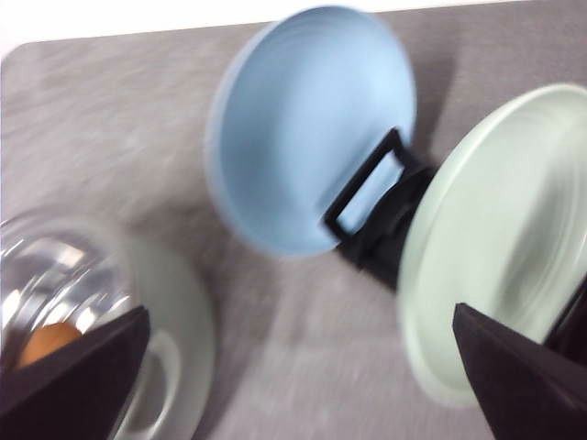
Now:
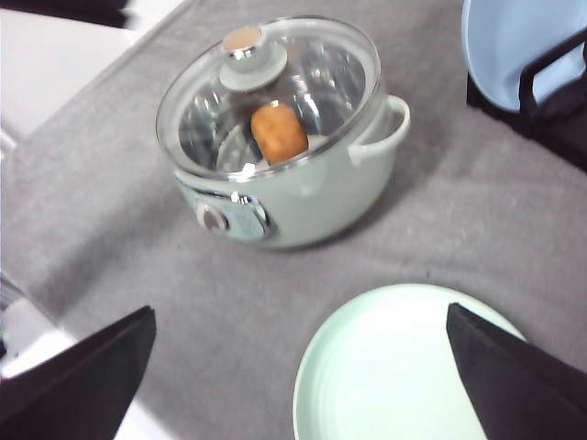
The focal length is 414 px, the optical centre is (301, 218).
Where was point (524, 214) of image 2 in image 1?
[369, 390]
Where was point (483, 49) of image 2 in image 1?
[268, 205]
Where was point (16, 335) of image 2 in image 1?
out of view
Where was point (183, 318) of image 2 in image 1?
out of view
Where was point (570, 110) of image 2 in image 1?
[396, 228]
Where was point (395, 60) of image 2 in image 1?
[209, 166]
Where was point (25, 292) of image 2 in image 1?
out of view
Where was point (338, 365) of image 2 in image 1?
out of view
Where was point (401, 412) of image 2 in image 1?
out of view
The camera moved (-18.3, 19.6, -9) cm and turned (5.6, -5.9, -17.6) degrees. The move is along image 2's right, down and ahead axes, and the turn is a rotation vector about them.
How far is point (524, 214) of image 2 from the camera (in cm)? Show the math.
In image 1: (369, 390)
Lens distortion: small
Without the rotation = (369, 390) rotated by (-5.6, 5.9, 17.6) degrees = (352, 463)
Disparity in y = 463 − 214 = 249 px
Pixels from centre = 463 − 218 = 245 px
Depth = (focal length × move down − pixels from centre × move ahead) ÷ disparity = (414 × 19.6 − 245 × (-9)) ÷ 249 = (8114.4 − (-2205)) ÷ 249 = 10319.4 ÷ 249 = 41.4 cm
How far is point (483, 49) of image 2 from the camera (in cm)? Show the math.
In image 1: (268, 205)
Lens distortion: small
Without the rotation = (268, 205) rotated by (-5.6, 5.9, 17.6) degrees = (309, 242)
Disparity in y = 242 − 49 = 193 px
Pixels from centre = 242 − 218 = 24 px
Depth = (focal length × move down − pixels from centre × move ahead) ÷ disparity = (414 × 19.6 − 24 × (-9)) ÷ 193 = (8114.4 − (-216)) ÷ 193 = 8330.4 ÷ 193 = 43.2 cm
